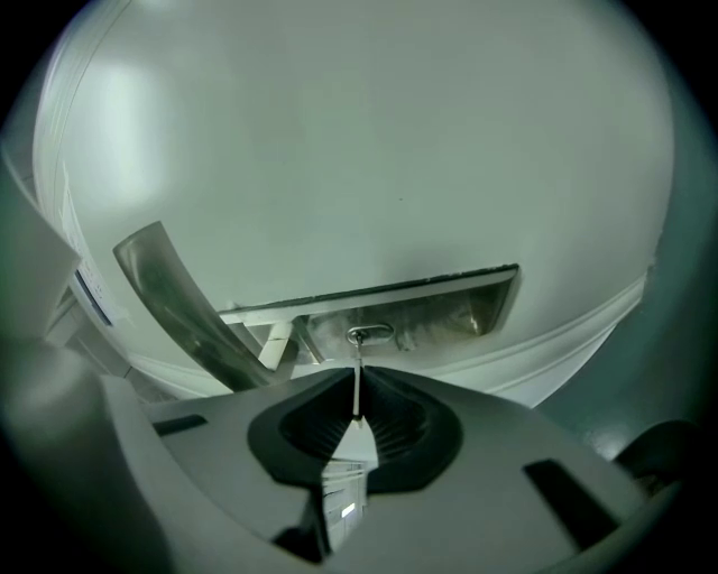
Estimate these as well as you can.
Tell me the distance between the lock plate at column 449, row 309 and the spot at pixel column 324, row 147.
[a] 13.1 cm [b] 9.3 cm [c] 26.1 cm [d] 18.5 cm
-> a
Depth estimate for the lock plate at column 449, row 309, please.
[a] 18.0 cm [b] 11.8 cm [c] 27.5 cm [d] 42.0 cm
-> b
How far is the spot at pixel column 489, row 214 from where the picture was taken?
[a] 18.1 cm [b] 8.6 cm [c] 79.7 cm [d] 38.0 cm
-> b
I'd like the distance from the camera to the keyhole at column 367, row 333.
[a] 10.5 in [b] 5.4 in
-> b
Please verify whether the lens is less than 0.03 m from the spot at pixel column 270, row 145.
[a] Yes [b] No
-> b
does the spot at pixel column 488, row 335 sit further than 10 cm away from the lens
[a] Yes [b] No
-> a
